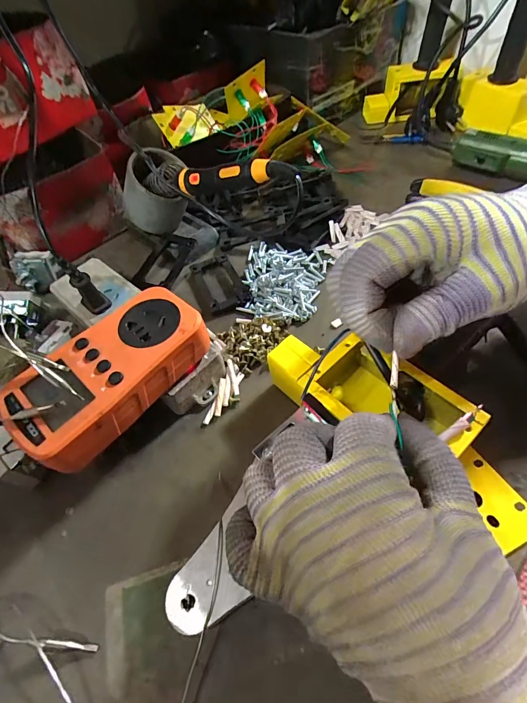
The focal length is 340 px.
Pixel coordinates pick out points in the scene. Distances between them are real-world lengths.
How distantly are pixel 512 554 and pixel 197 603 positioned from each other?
0.569 feet

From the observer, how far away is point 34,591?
0.201 m

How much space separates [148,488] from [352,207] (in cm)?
36.1

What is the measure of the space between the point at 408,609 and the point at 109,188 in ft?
1.399

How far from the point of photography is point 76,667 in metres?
0.178

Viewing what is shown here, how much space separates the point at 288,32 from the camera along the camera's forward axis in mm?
430

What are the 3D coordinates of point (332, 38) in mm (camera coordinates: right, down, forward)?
(88, -401, 438)

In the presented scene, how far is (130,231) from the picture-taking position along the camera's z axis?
0.404m

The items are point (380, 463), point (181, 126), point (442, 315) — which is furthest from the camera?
point (181, 126)

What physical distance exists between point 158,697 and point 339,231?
0.390 m

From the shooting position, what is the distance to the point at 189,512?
0.728 feet

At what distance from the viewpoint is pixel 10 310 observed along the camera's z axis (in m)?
0.295

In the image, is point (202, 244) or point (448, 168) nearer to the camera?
point (202, 244)

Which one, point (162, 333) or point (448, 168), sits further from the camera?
point (448, 168)

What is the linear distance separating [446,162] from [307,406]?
1.434 ft

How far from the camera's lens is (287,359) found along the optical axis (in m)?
0.240

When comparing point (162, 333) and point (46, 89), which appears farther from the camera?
point (46, 89)

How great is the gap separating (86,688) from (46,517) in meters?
0.098

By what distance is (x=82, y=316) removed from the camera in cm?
29.0

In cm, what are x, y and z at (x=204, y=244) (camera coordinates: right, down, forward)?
(-6.4, -11.8, 37.7)

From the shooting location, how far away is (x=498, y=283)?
6.51 inches

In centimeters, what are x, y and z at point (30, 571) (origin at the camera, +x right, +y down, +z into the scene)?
(-14.2, 13.4, 20.8)

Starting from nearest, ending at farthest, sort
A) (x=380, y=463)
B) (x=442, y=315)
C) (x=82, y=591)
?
1. (x=380, y=463)
2. (x=442, y=315)
3. (x=82, y=591)
